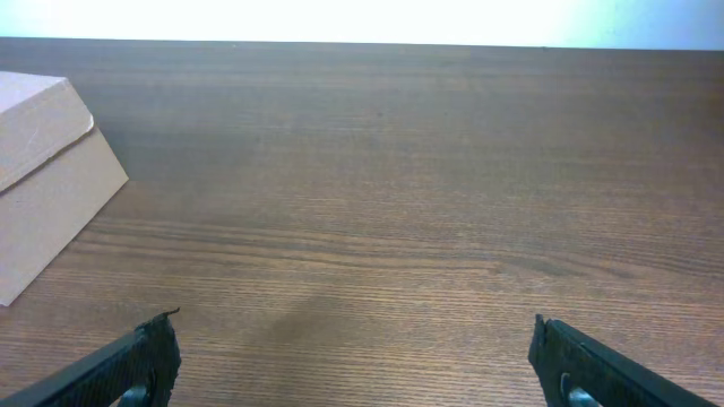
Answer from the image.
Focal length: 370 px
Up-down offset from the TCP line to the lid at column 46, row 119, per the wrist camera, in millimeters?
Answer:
19 up
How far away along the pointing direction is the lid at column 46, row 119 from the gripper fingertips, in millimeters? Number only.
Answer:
180
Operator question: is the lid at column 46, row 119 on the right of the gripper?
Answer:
No.
